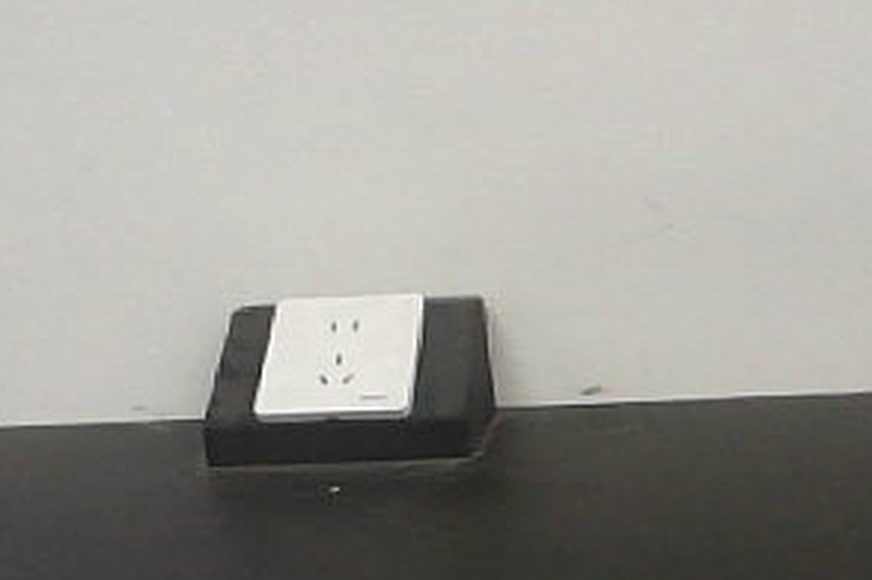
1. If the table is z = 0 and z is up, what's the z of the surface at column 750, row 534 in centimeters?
Its height is 0.0 centimeters.
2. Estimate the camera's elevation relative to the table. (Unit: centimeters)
The camera is at 25.7 centimeters.
